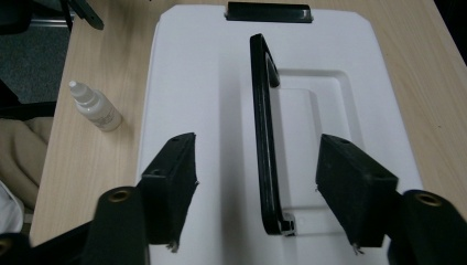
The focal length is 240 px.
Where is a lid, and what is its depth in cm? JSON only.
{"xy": [197, 87], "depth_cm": 16.4}
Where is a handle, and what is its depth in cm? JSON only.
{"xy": [262, 133], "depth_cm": 12.0}
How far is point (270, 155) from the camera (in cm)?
11.5
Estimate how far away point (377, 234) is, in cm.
7.3
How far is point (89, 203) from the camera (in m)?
0.266
